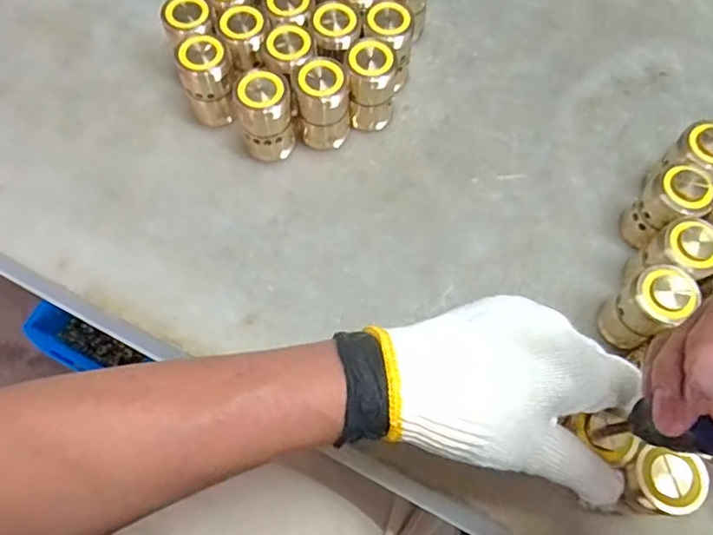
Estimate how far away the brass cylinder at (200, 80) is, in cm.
42.9
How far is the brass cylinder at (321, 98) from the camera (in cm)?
42.5
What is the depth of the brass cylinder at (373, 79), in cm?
42.9
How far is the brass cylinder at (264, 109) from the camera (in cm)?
41.7
